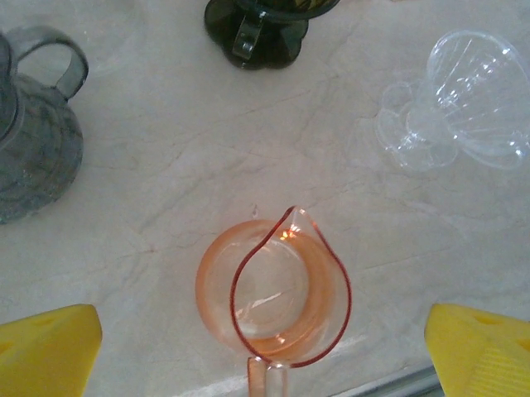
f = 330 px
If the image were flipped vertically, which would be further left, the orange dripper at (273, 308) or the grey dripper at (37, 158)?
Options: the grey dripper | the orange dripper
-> the grey dripper
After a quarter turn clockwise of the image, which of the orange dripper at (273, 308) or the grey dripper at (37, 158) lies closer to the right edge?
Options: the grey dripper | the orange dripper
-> the grey dripper
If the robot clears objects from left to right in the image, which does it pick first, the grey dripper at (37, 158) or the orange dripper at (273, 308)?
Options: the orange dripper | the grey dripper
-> the grey dripper
